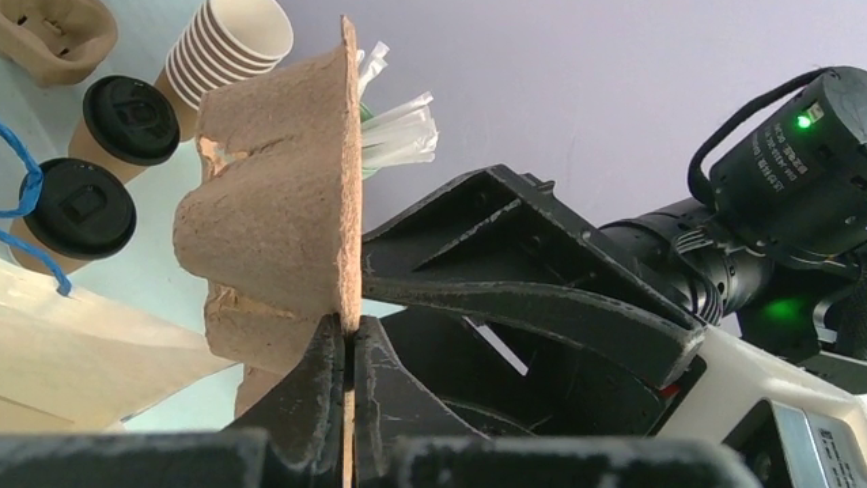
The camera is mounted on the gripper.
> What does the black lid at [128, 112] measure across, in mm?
90mm
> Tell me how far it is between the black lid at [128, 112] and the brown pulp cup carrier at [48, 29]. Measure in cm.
15.5cm
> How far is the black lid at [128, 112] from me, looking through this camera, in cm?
52.3cm
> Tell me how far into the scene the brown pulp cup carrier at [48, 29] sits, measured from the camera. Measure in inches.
22.9in
